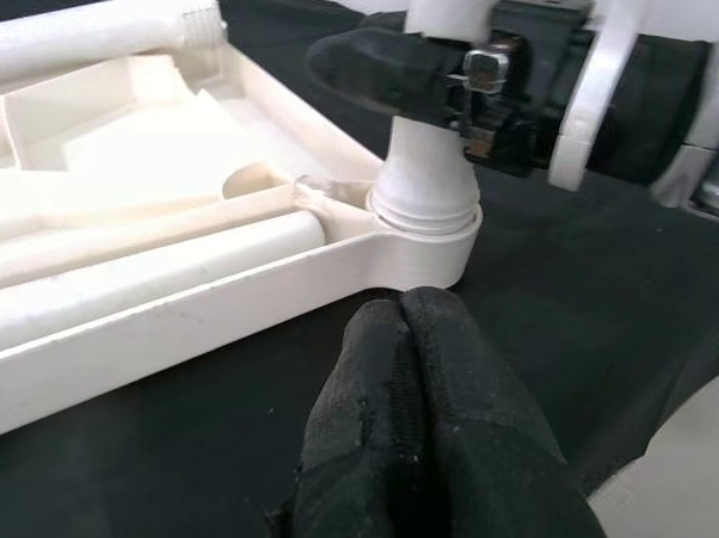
[request] Work out whether the surface at <558, 147> or the surface at <613, 438> is the more distant one.
[reply] surface at <613, 438>
[request] Depth ordering question: the surface at <240, 422> in front of the surface at <546, 316> relative to the camera?
[reply] yes
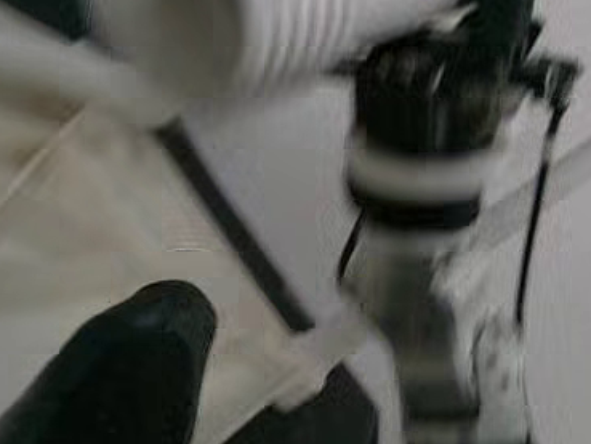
[request] Work out whether the surface at <418, 162> or the surface at <165, 146> is the more distant one.
[reply] surface at <165, 146>
[request] Depth ordering question: the surface at <463, 172> in front of the surface at <434, 316> relative to the camera?
[reply] yes
